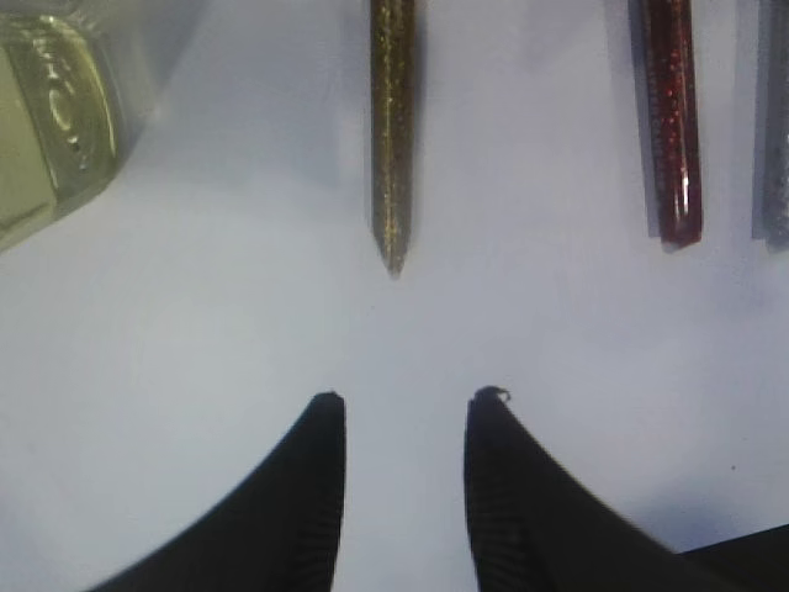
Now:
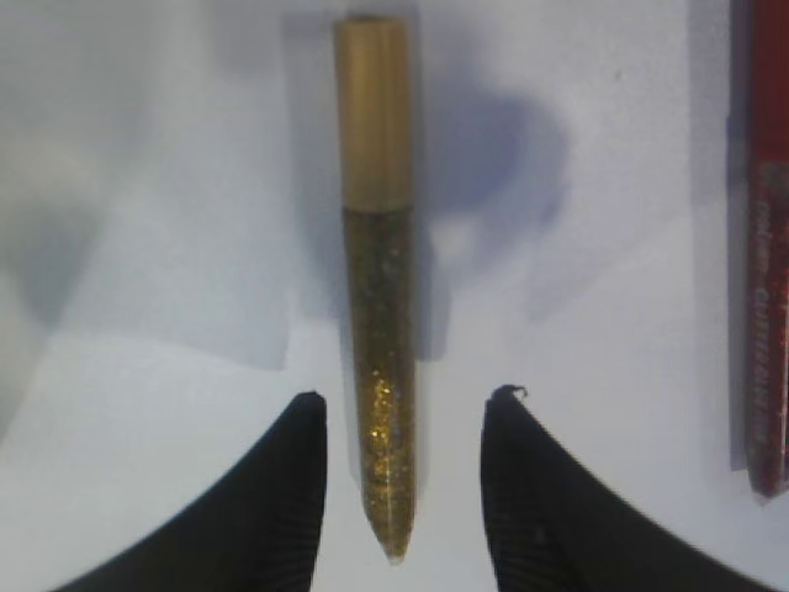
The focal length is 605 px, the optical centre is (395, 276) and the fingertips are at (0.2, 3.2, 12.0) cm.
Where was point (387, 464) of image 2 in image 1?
[391, 178]
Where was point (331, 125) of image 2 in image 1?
out of view
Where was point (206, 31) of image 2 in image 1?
out of view
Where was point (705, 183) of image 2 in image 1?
out of view
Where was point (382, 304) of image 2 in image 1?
[393, 39]
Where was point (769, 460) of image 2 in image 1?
[668, 205]
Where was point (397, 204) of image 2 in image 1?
out of view
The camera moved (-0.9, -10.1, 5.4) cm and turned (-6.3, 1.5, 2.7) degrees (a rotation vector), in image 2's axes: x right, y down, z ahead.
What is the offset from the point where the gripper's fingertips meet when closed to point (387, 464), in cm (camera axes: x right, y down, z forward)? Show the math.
In image 1: (391, 178)
Lens distortion: small
With the camera's turn undone = (391, 178) rotated by (6.3, -1.5, -2.7) degrees = (369, 109)
Shift in y = 109 - 464 = -355 px
Pixels from centre = 109 - 276 = -167 px
Depth = (focal length · move down - pixels from centre · move ahead) / shift = (605 · (-10.1) - (-167) · 5.4) / (-355) = (-6110.5 - (-901.8)) / (-355) = -5208.7 / (-355) = 14.7 cm
Right of the camera = (x - centre x) · depth / focal length = (387 - 395) · 14.7 / 605 = -0.2 cm
Down from the camera = (y - centre y) · depth / focal length = (464 - 276) · 14.7 / 605 = 4.6 cm
Offset = (right, down, depth) - fingertips = (-0.2, 4.6, 14.7) - (0.2, 3.2, 12.0) = (-0.4, 1.4, 2.7) cm
Would closing now pinch that exact spot? no
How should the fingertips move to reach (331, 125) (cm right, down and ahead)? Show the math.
In image 1: out of view, so can't triangulate
Estimated depth ≈ 11.7 cm
Right of the camera = (x - centre x) · depth / focal length = (331 - 395) · 11.7 / 605 = -1.2 cm
Down from the camera = (y - centre y) · depth / focal length = (125 - 276) · 11.7 / 605 = -2.9 cm
Offset = (right, down, depth) - fingertips = (-1.2, -2.9, 11.7) - (0.2, 3.2, 12.0) = (-1.4, -6.1, -0.3) cm
Would closing now pinch that exact spot? no
